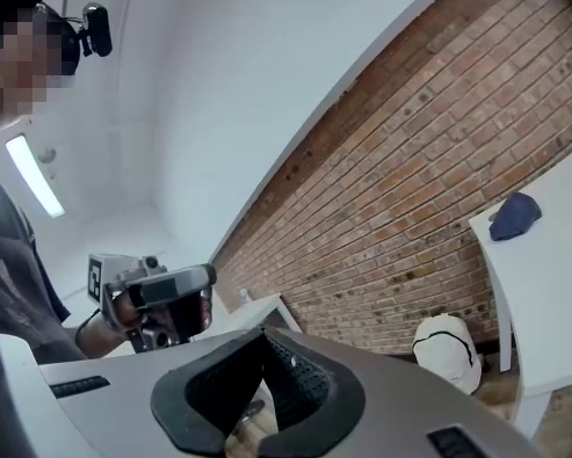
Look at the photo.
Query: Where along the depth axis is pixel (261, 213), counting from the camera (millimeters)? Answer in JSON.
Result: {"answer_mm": 1256}
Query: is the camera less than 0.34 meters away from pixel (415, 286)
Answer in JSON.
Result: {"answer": false}
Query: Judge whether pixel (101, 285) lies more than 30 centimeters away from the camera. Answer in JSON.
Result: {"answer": false}
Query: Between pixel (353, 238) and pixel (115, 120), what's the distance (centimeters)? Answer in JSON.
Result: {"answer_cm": 258.6}
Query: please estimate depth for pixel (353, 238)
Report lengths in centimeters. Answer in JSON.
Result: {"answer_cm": 88.0}
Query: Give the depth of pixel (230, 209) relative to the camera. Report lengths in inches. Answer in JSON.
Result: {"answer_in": 48.2}
